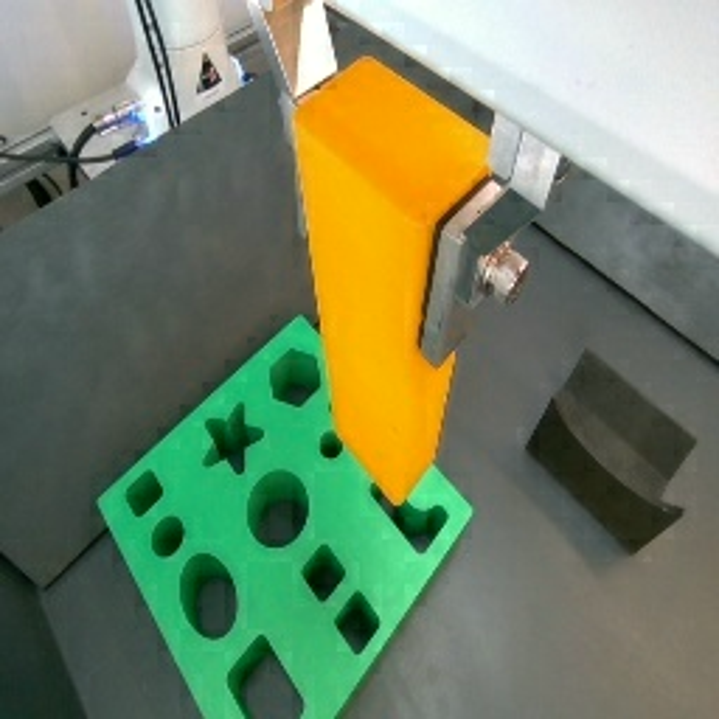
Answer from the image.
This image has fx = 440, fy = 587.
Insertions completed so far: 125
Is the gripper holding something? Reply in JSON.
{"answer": "yes"}
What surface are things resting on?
They rest on a plain dark grey surface with dark grey panels around it.
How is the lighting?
Bright and fairly even
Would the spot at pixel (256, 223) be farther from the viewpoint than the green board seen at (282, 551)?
yes
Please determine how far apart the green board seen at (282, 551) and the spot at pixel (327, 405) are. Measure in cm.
around 11.2 centimetres
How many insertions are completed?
125 insertions
